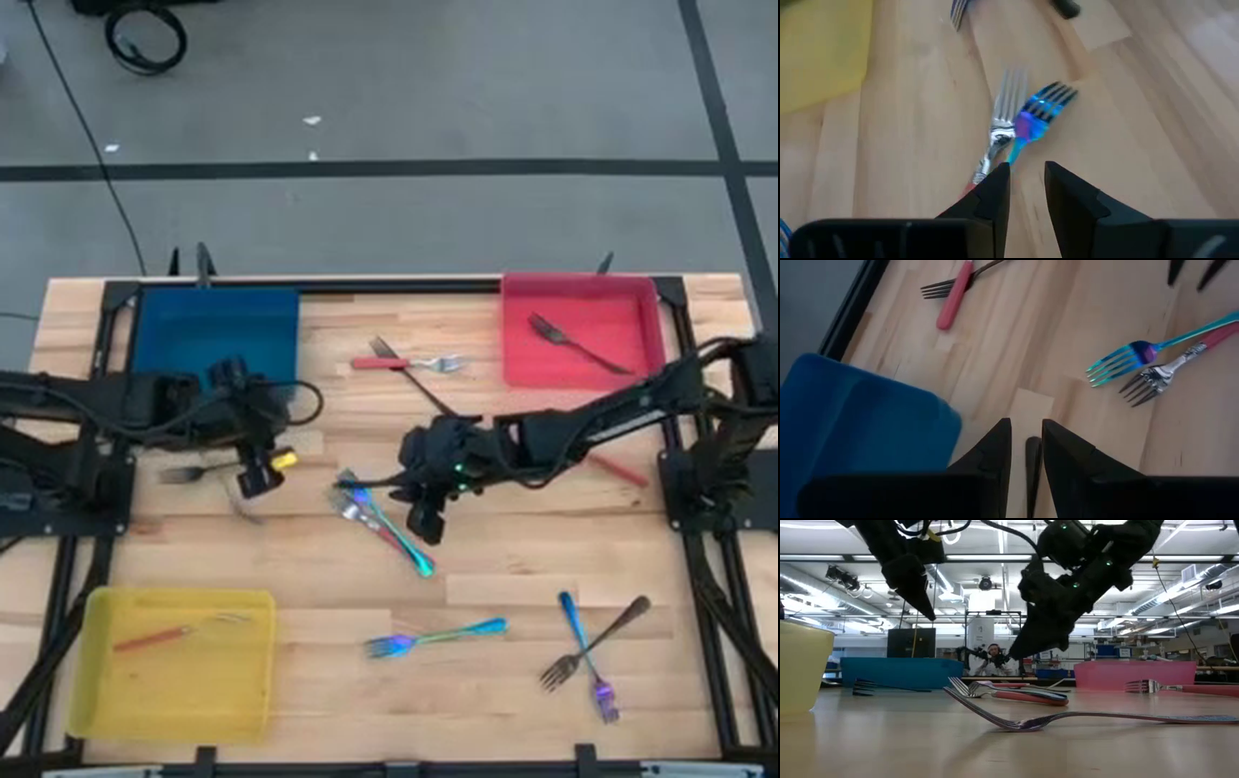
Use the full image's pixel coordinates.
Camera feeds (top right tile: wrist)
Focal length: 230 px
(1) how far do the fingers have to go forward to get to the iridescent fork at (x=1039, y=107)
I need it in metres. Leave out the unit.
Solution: 0.066
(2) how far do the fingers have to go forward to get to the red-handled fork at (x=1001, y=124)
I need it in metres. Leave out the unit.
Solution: 0.077
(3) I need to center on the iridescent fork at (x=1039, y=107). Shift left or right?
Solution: right
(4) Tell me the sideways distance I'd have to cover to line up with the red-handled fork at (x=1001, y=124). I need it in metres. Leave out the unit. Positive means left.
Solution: 0.015
